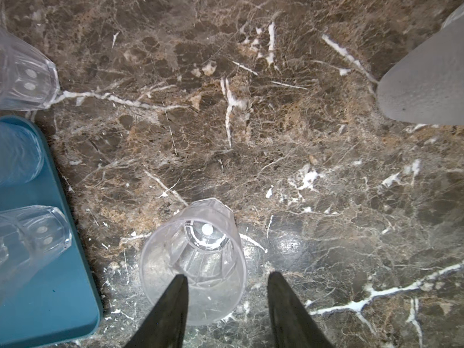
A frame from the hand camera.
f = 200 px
left or right for the teal-blue tray located at (53,312)
Tell me briefly. Left for the teal-blue tray located at (53,312).
Tell me how much farther the gripper must advance to line up with the teal-blue tray located at (53,312). A rough figure will do. Answer in a sentence. That'd be 9cm.
